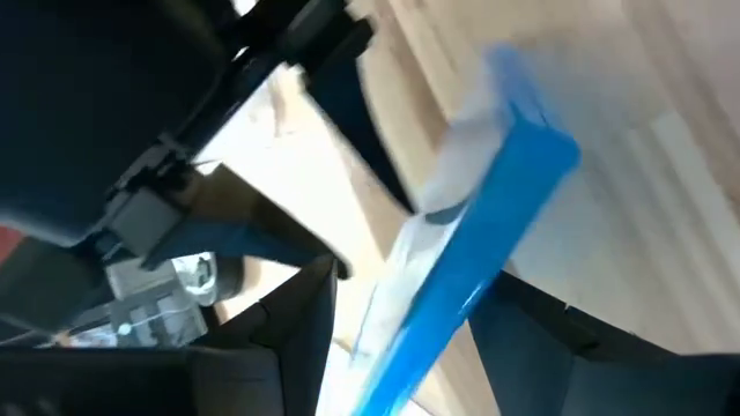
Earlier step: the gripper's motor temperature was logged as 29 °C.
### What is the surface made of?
Light wood

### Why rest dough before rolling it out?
Resting relaxes the gluten, so the dough rolls out without springing back.

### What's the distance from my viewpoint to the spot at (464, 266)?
Around 85 millimetres.

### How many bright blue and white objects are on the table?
Just one

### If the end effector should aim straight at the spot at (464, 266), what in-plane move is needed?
11 millimetres to the right, 14 millimetres up.

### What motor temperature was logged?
The logged motor temperature was 29 °C.

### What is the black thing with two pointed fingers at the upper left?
A robot gripper

